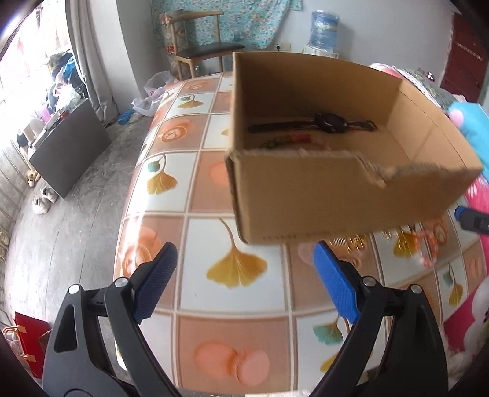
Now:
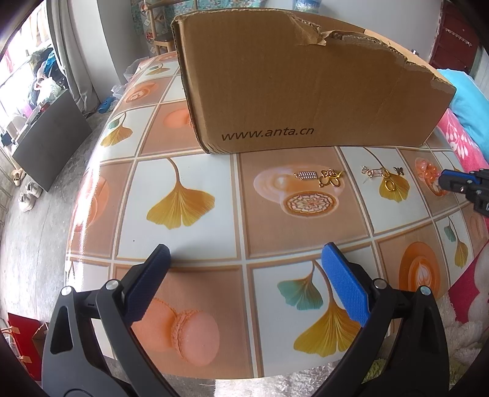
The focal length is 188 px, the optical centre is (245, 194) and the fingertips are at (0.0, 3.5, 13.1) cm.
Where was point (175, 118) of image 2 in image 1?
[221, 173]
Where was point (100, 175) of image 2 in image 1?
[149, 226]
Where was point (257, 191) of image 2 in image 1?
[300, 257]
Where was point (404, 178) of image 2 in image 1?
[415, 236]
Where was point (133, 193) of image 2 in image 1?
[188, 251]
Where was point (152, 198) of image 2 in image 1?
[209, 258]
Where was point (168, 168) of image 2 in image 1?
[222, 230]
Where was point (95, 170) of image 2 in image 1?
[141, 218]
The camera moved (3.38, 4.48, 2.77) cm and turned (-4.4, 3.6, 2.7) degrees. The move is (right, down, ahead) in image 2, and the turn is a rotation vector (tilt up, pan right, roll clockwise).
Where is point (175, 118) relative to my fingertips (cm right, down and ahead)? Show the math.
Same point in image 1: (221, 173)
Lens distortion: too large to triangulate
Depth by eye ≈ 18.9 cm
Right of the camera ≈ -7.9 cm
Down from the camera ≈ -8.5 cm
From the fingertips = (right, down, depth) − fingertips = (-7.9, -8.5, 18.9) − (0.0, 3.5, 13.1) = (-7.9, -12.0, 5.8) cm
Would closing now pinch that exact spot? no
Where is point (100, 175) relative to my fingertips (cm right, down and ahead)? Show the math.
Same point in image 1: (149, 226)
Lens distortion: too large to triangulate
Depth by eye ≈ 14.8 cm
Right of the camera ≈ -14.8 cm
Down from the camera ≈ -2.0 cm
From the fingertips = (right, down, depth) − fingertips = (-14.8, -2.0, 14.8) − (0.0, 3.5, 13.1) = (-14.8, -5.5, 1.7) cm
Would closing now pinch that exact spot? no
